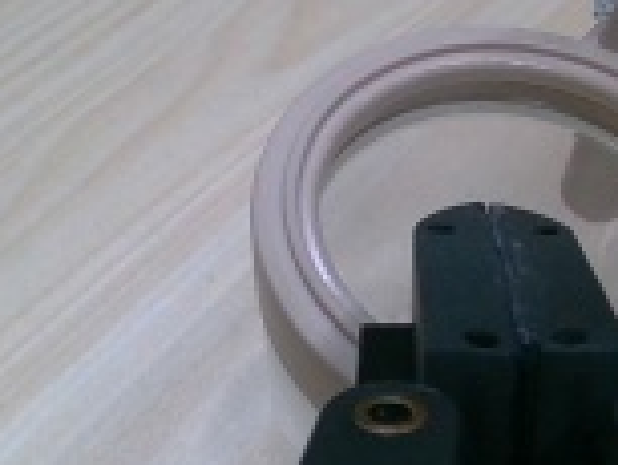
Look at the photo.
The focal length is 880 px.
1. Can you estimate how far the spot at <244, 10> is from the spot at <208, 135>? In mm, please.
58 mm
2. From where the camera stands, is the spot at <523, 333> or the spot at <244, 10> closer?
the spot at <523, 333>
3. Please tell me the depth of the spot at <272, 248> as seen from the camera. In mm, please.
111 mm
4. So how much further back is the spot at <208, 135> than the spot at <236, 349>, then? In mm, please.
45 mm
